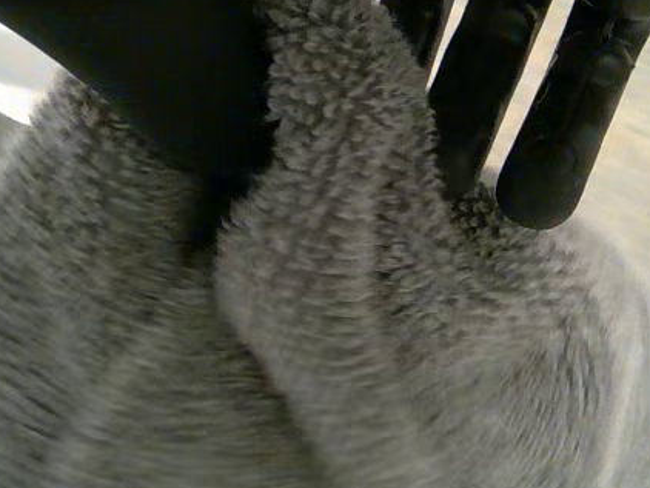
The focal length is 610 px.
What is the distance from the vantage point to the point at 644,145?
592 millimetres

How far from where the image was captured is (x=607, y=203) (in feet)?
2.023

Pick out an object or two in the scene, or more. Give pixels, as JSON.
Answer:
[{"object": "towel", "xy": [322, 154]}]

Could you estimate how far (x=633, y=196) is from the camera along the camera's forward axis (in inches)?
23.52

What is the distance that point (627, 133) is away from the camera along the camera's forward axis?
605 millimetres
